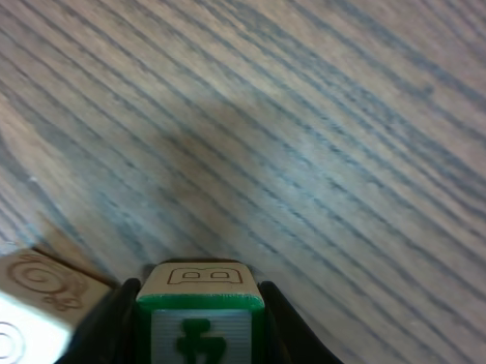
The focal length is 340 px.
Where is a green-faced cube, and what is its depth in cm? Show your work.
Location: (199, 300)
Opposite edges: (138, 313), (263, 313)
Size in pixels = 263 − 138 = 125 px
True size ≈ 2.9 cm
Depth = focal length × true size ÷ size in pixels = 340 × 2.9 ÷ 125 = 7.9 cm
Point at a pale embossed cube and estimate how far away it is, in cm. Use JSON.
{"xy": [18, 303], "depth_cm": 7.7}
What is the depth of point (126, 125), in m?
0.11
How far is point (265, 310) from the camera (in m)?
0.08
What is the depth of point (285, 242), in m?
0.11
